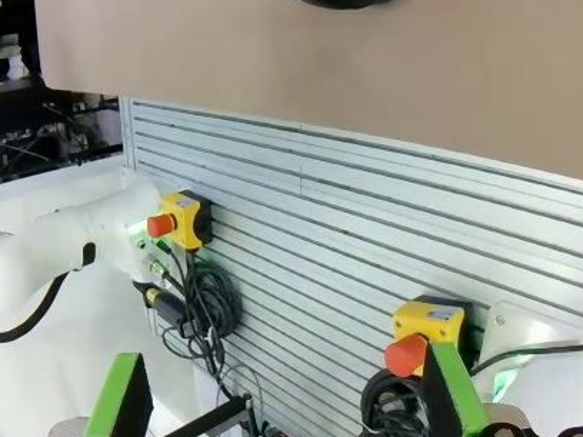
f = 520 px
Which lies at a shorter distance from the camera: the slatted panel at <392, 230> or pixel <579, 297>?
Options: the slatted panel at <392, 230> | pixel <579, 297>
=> pixel <579, 297>
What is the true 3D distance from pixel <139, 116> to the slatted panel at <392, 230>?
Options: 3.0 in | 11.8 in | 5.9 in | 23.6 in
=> 23.6 in
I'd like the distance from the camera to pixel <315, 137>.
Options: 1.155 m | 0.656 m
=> 0.656 m
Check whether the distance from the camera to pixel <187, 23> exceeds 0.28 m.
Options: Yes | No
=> Yes
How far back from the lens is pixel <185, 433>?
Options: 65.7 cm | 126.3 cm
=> 65.7 cm
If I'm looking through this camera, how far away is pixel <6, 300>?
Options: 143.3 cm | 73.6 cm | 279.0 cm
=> 73.6 cm
